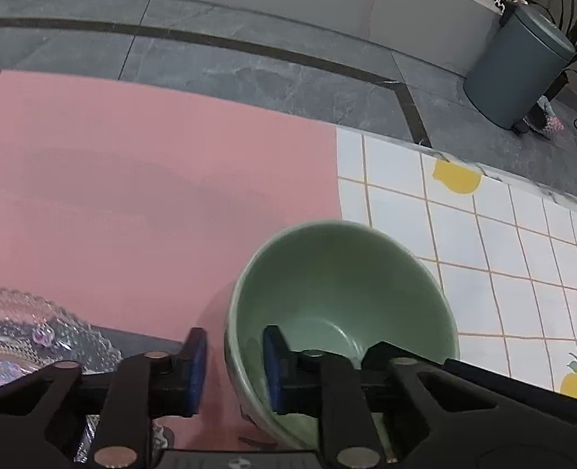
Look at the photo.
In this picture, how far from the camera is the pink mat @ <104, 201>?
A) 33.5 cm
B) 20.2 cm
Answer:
B
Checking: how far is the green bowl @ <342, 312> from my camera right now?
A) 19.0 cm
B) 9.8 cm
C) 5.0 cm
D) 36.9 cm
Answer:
A
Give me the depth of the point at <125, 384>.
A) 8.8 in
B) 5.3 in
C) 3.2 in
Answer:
C
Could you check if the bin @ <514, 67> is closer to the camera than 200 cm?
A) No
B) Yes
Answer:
B
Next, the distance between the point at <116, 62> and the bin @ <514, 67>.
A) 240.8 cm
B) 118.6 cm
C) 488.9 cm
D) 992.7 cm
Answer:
B
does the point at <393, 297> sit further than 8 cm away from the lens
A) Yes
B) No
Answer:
A
